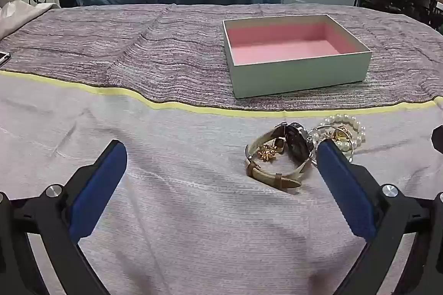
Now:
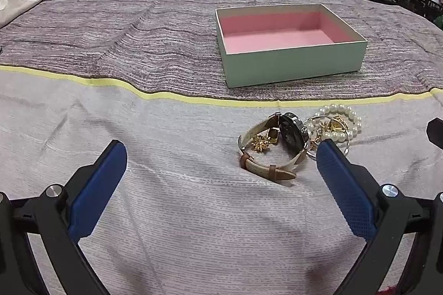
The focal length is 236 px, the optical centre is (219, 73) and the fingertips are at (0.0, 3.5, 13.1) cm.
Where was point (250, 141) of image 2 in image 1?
[256, 150]
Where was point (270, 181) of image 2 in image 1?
[275, 189]
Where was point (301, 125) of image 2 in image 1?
[306, 135]
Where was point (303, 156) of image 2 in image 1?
[308, 165]
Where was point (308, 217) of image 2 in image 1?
[311, 224]
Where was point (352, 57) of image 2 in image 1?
[357, 67]
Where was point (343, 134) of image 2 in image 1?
[347, 143]
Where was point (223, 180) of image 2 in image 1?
[230, 188]
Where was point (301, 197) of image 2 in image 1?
[306, 205]
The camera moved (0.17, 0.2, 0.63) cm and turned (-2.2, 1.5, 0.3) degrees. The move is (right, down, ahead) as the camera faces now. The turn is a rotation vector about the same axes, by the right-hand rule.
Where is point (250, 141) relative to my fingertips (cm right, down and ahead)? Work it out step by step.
Same point in image 1: (256, 150)
Lens distortion: small
Corrected for the turn = (256, 150) rotated by (2.2, -1.5, -0.3) degrees = (250, 140)
Disparity in y = 140 - 141 = -1 px, too small to triangulate
Estimated depth ≈ 21.5 cm
Right of the camera ≈ 2.9 cm
Down from the camera ≈ 6.4 cm
Offset = (right, down, depth) - fingertips = (2.9, 6.4, 21.5) - (0.0, 3.5, 13.1) = (2.9, 2.9, 8.4) cm
Between the fingers? no
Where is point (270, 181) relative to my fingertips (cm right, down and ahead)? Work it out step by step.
Same point in image 1: (275, 189)
Lens distortion: too large to triangulate
Estimated depth ≈ 16.5 cm
Right of the camera ≈ 3.9 cm
Down from the camera ≈ 8.4 cm
Offset = (right, down, depth) - fingertips = (3.9, 8.4, 16.5) - (0.0, 3.5, 13.1) = (3.9, 4.9, 3.4) cm
Between the fingers? no
